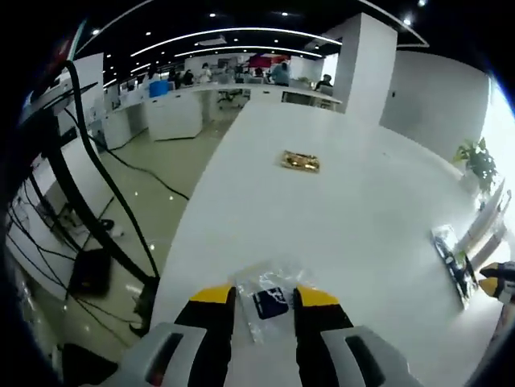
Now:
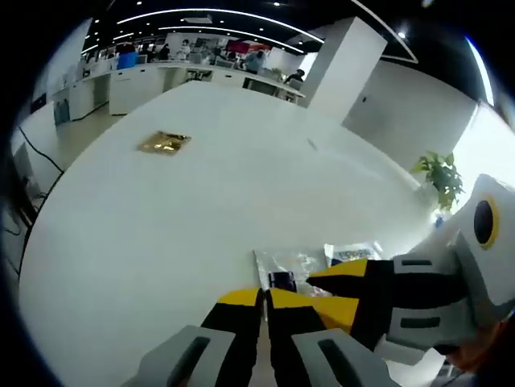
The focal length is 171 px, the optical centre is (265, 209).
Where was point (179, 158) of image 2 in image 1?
[326, 175]
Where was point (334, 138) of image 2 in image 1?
[392, 144]
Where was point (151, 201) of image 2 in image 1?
[336, 210]
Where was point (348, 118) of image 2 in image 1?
[384, 116]
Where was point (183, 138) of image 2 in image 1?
[312, 157]
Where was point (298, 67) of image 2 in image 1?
[322, 72]
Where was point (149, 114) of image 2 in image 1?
[252, 134]
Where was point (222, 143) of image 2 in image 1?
[341, 161]
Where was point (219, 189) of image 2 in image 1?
[368, 198]
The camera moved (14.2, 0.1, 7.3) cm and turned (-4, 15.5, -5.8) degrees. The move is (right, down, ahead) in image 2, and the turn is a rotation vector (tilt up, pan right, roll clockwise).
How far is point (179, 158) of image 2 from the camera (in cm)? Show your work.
Same point in image 1: (326, 175)
Lens distortion: too large to triangulate
Depth by eye ≈ 19.4 cm
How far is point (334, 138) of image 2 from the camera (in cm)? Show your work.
Same point in image 1: (392, 144)
Lens distortion: too large to triangulate
Depth by eye ≈ 55.0 cm
